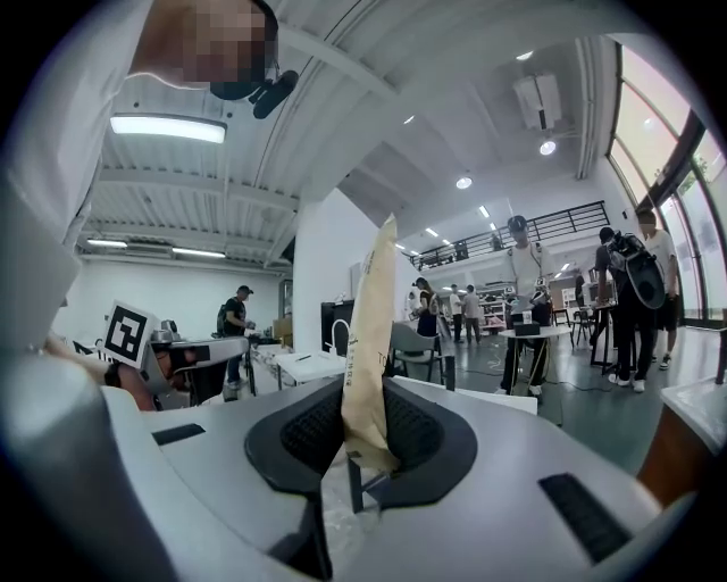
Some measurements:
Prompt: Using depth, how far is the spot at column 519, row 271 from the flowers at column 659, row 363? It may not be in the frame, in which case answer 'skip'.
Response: skip

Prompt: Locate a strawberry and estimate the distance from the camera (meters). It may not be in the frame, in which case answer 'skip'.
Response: skip

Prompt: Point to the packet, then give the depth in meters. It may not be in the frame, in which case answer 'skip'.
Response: column 368, row 331, 0.10m

